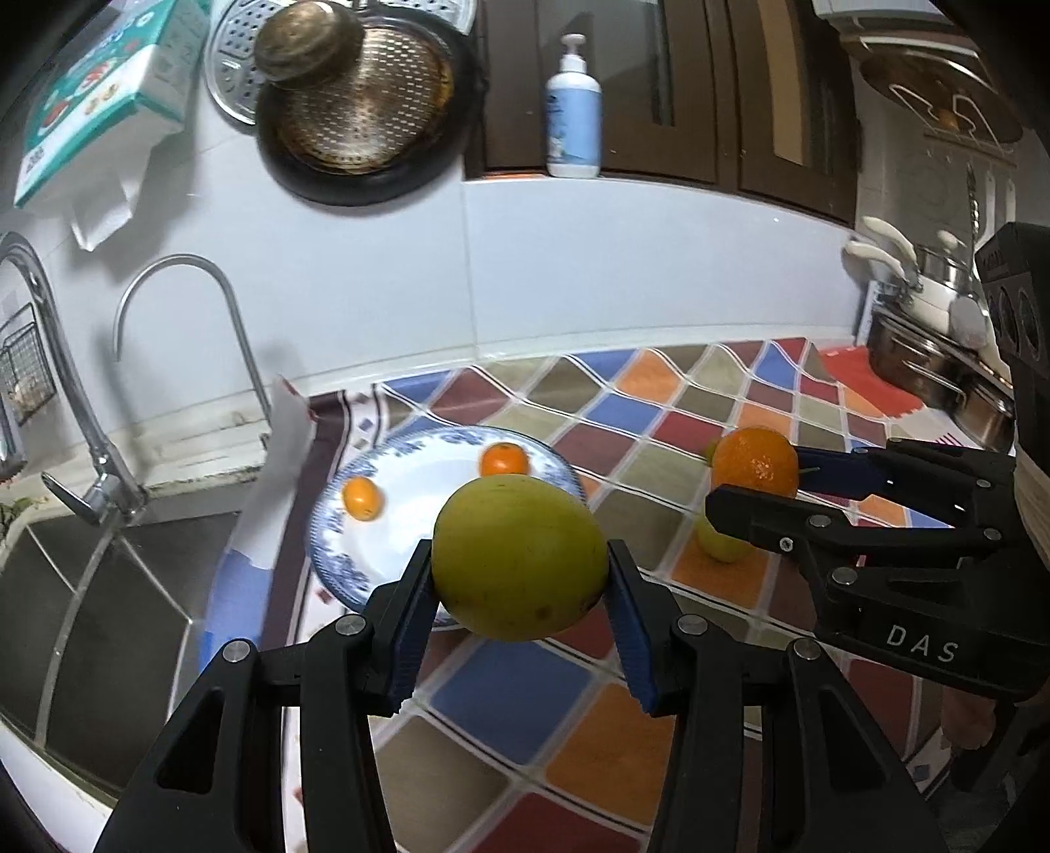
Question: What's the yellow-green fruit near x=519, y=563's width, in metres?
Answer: 0.047 metres

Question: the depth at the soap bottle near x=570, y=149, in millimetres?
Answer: 346 millimetres

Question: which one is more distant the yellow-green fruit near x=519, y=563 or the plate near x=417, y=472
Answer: The plate

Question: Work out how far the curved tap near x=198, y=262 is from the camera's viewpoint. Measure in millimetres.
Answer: 221 millimetres

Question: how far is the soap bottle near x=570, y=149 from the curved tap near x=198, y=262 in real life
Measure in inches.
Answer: 14.9 inches

